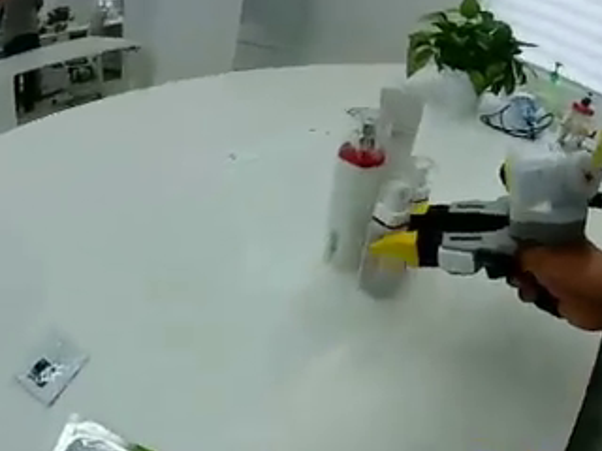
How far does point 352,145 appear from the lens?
1.197 feet

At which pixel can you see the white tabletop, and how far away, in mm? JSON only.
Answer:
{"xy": [196, 243], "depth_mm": 433}

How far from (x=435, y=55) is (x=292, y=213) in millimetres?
927

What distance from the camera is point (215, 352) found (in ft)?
1.019

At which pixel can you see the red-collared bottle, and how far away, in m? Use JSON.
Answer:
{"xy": [350, 202], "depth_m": 0.377}

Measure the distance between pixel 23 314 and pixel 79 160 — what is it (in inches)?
14.35

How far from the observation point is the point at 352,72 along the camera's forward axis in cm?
140.9

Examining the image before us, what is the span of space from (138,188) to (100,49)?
203.2 cm

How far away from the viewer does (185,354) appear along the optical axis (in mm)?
305

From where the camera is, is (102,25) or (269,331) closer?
(269,331)

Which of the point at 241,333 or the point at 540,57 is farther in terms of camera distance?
the point at 540,57

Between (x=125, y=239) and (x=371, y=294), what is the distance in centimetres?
28.4

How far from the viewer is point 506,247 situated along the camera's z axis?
0.912ft

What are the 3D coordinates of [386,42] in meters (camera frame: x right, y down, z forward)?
(0.578, -1.387, 2.702)

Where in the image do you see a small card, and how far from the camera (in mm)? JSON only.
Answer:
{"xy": [44, 369], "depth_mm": 273}

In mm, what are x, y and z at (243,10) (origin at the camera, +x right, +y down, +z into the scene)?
(-623, -2101, 3450)

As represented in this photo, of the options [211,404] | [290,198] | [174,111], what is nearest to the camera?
[211,404]

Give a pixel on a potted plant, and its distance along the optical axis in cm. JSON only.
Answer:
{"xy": [467, 47], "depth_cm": 100.0}

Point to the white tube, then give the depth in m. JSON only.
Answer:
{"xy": [399, 130], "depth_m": 0.385}

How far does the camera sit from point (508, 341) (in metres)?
0.338

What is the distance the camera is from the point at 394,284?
0.399 meters

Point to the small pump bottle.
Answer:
(384, 267)

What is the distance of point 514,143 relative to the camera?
0.931 m
